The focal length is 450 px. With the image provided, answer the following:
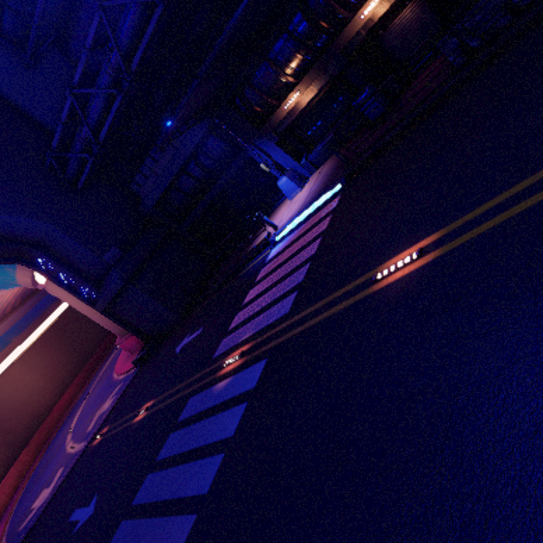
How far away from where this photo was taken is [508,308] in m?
4.94

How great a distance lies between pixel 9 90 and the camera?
2517 centimetres

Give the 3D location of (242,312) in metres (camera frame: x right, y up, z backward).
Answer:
(-0.86, -1.26, -15.58)

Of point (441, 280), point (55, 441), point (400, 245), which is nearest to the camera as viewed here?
point (441, 280)

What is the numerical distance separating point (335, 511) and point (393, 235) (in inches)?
198

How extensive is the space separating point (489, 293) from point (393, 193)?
17.6 feet

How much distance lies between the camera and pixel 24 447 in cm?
4722

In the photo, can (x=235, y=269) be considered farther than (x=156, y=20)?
Yes

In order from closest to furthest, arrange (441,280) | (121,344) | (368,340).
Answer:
(441,280) < (368,340) < (121,344)

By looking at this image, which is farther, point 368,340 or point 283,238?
point 283,238

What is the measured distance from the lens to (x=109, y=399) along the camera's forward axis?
3030 cm

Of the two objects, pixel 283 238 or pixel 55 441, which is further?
pixel 55 441

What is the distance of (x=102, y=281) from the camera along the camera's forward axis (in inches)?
1058

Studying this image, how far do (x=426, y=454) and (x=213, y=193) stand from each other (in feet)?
66.4

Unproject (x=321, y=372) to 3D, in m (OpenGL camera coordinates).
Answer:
(0.91, -1.69, -8.04)

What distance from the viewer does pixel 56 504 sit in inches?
865

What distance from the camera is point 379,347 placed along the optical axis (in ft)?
22.5

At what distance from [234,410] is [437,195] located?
20.9 ft

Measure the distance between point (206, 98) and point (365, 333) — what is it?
13569 mm

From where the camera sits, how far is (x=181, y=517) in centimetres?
950

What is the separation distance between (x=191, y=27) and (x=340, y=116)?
7011 millimetres

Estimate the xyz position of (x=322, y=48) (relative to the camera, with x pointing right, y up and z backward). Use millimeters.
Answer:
(1990, 8754, -16327)

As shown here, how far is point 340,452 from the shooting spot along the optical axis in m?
6.21
